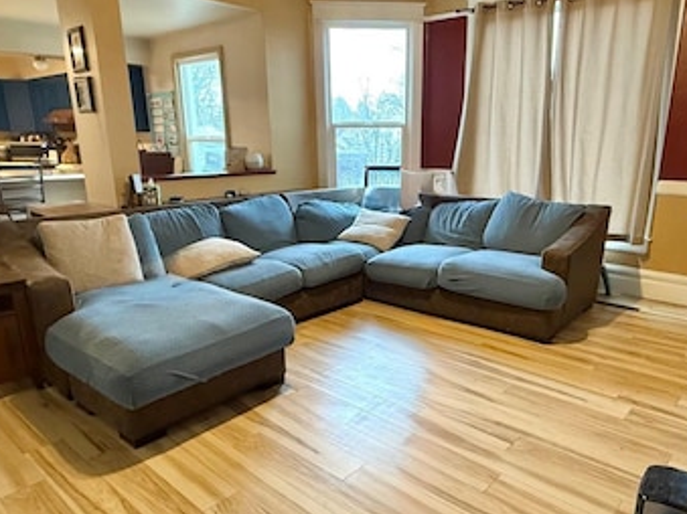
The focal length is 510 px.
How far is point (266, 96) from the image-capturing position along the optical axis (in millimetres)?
4620

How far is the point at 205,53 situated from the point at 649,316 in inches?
186

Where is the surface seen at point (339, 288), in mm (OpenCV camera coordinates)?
(-4, 238, 3692)

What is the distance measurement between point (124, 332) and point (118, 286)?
0.79 m

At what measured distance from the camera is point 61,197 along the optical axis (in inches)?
206

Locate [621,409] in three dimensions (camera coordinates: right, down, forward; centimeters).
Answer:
(130, 71, 220)

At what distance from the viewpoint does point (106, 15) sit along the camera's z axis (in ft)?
11.7

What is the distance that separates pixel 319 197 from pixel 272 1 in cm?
166

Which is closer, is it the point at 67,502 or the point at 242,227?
the point at 67,502

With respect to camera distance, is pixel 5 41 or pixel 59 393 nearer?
pixel 59 393

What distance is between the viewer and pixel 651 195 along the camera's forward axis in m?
3.57

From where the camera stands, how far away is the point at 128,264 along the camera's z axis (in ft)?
9.84

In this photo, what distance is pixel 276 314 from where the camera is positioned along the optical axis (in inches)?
97.2

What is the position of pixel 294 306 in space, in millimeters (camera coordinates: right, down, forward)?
(-301, 344, 3443)

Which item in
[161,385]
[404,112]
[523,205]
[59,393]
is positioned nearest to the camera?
[161,385]

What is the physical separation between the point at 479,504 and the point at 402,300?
81.0 inches

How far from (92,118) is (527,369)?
3.33 metres

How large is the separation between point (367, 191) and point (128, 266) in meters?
2.23

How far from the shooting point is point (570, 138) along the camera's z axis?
390cm

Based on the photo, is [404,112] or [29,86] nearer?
[404,112]

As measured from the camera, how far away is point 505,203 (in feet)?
12.4

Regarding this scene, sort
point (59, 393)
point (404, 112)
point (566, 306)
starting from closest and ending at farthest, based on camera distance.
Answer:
point (59, 393) → point (566, 306) → point (404, 112)

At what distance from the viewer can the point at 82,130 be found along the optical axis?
12.9ft
